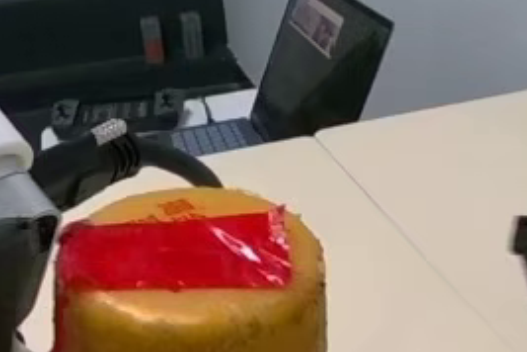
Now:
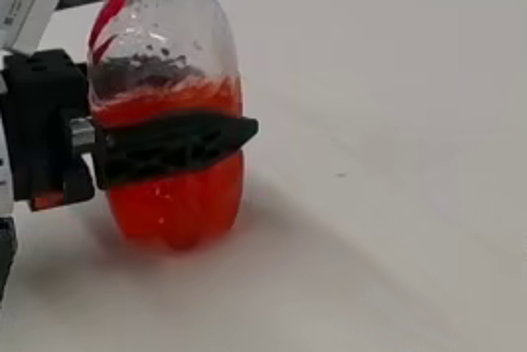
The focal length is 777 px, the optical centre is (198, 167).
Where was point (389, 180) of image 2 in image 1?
out of view
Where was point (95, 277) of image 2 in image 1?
out of view
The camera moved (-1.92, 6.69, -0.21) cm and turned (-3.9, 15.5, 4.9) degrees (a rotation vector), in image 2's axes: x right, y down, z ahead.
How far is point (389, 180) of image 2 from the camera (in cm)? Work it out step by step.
Same point in image 1: out of view, so can't triangulate
Depth by eye: about 43.3 cm
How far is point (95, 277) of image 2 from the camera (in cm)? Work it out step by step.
Same point in image 1: out of view, so can't triangulate
Depth by eye: about 37.2 cm
